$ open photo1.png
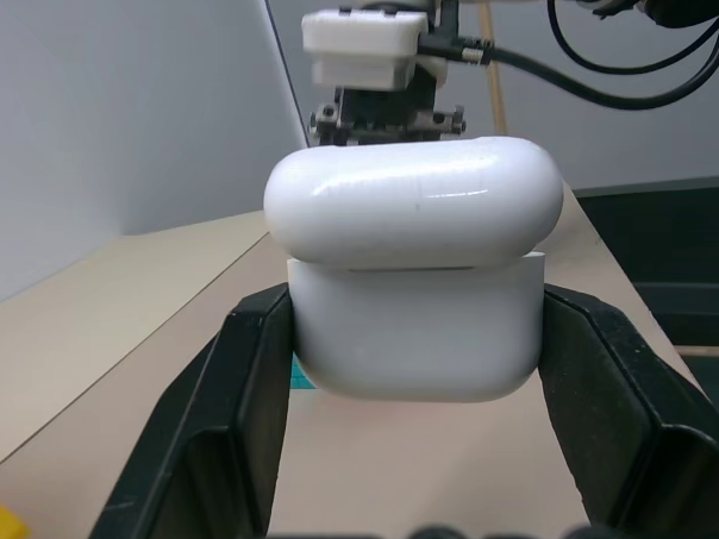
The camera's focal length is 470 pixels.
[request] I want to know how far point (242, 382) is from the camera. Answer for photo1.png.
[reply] It's roughly 0.065 m from the lens.
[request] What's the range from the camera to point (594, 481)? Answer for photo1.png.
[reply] It's 0.069 m away.
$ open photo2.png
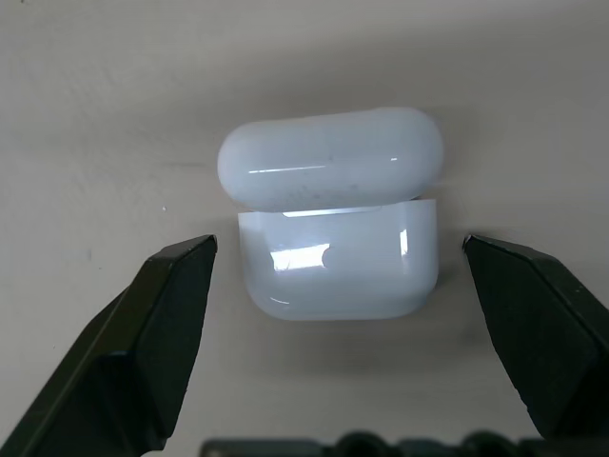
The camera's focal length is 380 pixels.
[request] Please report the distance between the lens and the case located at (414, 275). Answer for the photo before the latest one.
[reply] Somewhere near 0.084 m.
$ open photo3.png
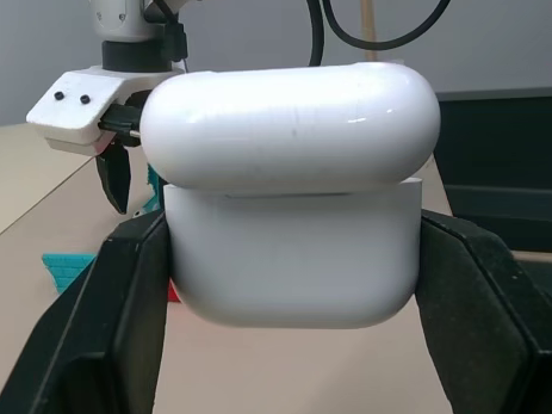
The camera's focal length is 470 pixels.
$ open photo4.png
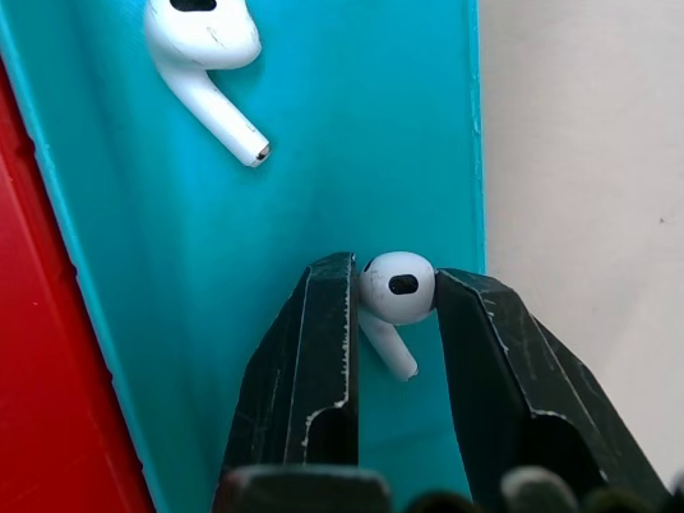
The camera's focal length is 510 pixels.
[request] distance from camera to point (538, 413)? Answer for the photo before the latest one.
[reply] It's 0.065 m away.
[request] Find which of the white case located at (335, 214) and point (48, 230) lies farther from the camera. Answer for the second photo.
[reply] Point (48, 230).
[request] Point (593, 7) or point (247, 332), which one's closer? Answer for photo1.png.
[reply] Going with point (247, 332).
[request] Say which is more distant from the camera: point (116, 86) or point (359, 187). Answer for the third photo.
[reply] Point (116, 86), by depth.
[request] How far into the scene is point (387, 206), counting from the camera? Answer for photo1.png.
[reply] I'd say 0.073 m.
